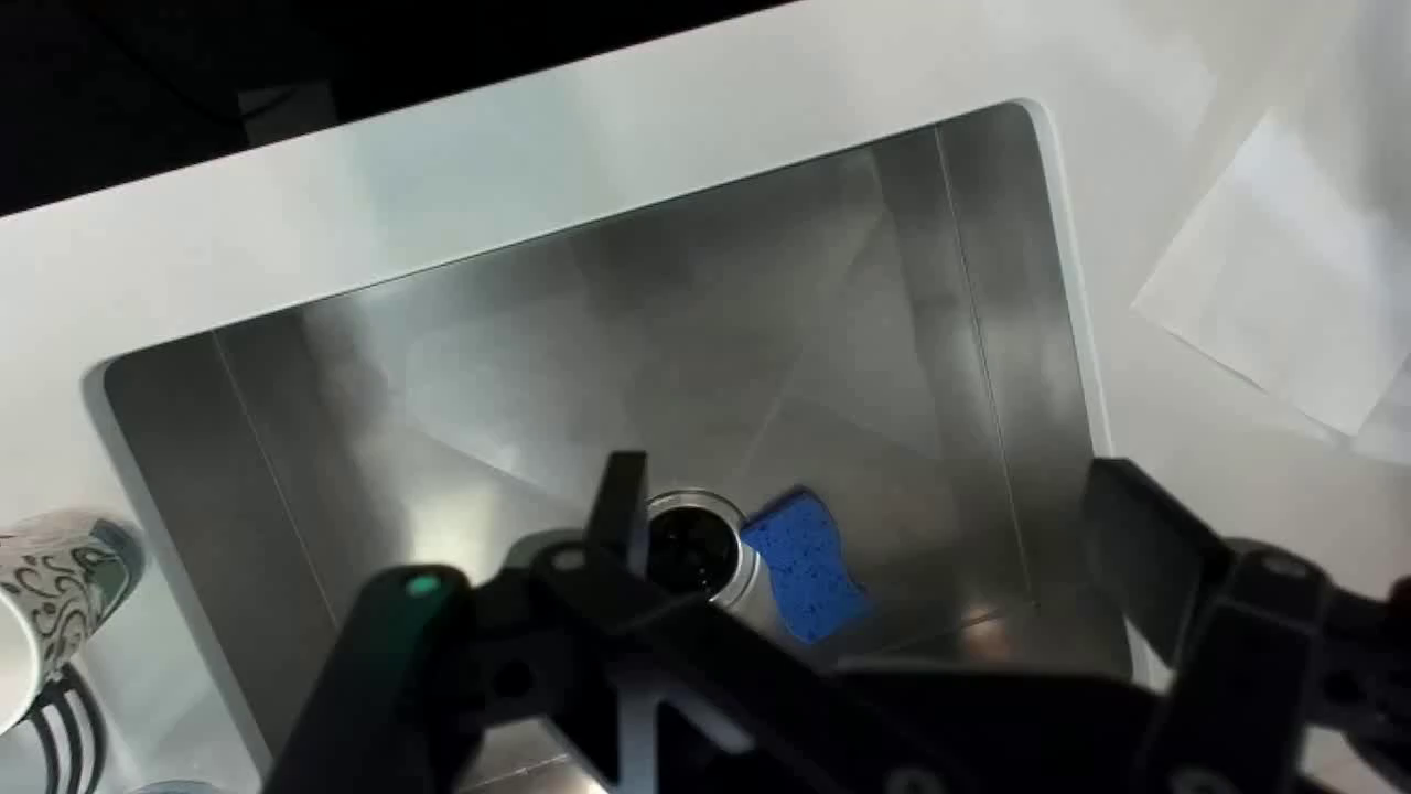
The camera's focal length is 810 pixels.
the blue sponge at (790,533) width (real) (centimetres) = 6.3
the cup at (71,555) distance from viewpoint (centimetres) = 38.8
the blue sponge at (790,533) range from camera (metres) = 0.656
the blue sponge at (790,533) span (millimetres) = 120
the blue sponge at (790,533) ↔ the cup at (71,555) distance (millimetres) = 459
